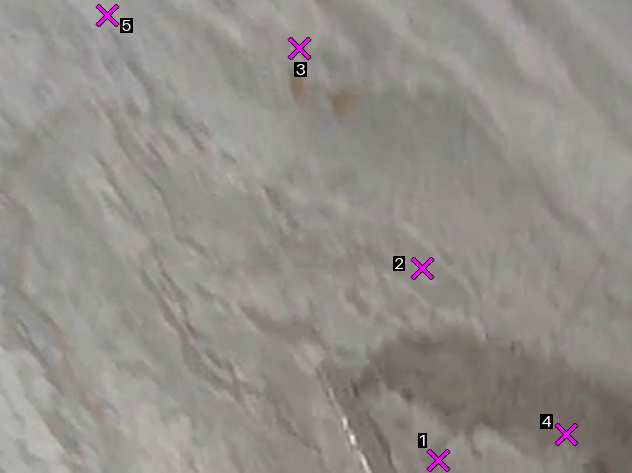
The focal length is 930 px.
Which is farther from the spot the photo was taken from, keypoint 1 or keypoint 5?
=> Keypoint 5
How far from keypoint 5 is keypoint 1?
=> 0.088 m
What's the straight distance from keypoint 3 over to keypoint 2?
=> 0.039 m
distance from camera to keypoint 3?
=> 0.145 m
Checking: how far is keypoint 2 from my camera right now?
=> 0.133 m
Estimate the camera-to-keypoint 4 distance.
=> 0.121 m
